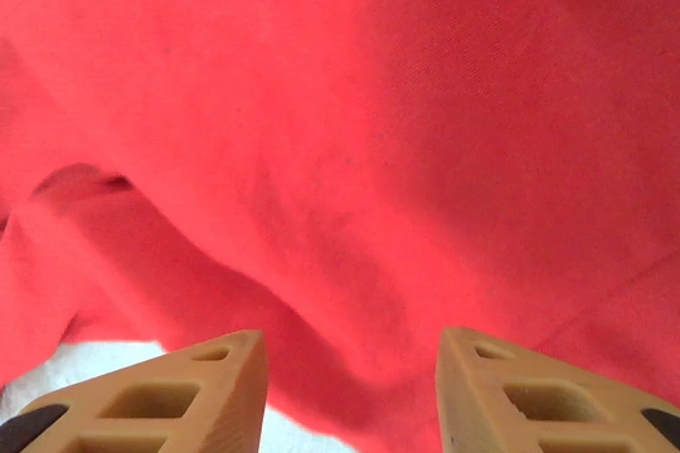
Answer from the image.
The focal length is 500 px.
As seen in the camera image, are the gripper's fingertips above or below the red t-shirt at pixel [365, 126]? Below.
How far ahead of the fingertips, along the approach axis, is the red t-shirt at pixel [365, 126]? 6.2 cm.
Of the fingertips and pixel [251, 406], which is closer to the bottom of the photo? Pixel [251, 406].
